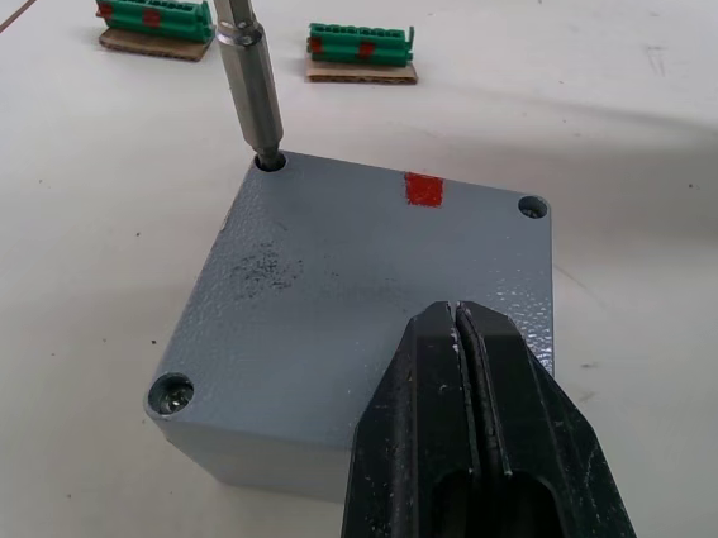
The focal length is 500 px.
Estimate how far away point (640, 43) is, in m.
0.280
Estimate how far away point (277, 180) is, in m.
0.116
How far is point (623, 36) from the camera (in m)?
0.282
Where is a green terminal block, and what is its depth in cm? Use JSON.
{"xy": [333, 42], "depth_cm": 22.0}
